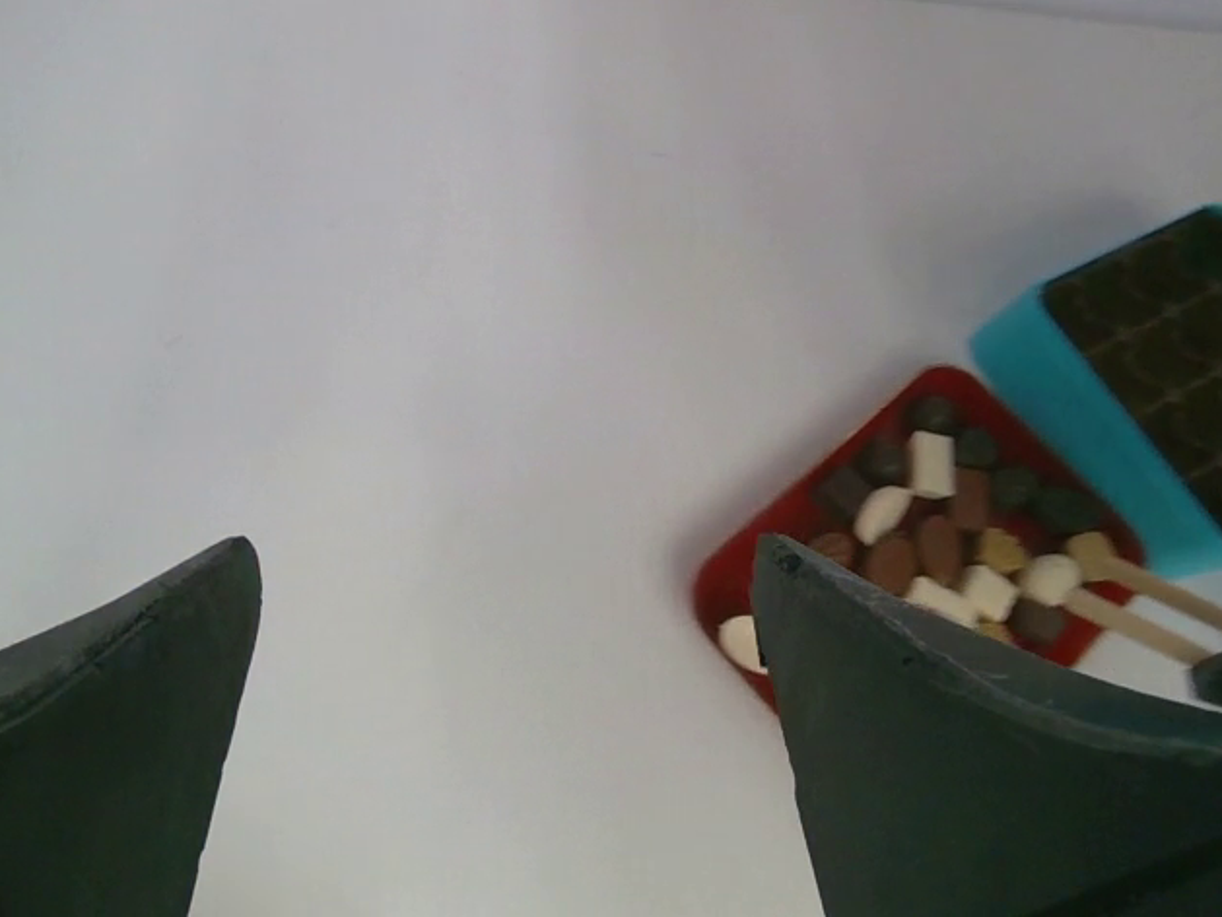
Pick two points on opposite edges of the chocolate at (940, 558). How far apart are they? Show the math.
Real size ≈ 3.7 cm
Endpoints: (935, 515), (943, 583)
Apparent size = √((943 - 935)² + (583 - 515)²) = 68 px
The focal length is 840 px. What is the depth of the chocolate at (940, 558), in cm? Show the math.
Distance from the camera = focal length · real size / apparent size = 840 · 3.7 / 68 = 45.7 cm
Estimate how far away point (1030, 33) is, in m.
0.649
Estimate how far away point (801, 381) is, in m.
0.503
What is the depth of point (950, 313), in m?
0.537
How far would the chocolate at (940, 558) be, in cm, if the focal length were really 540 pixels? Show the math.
Distance from the camera = focal length · real size / apparent size = 540 · 3.7 / 68 = 29.4 cm
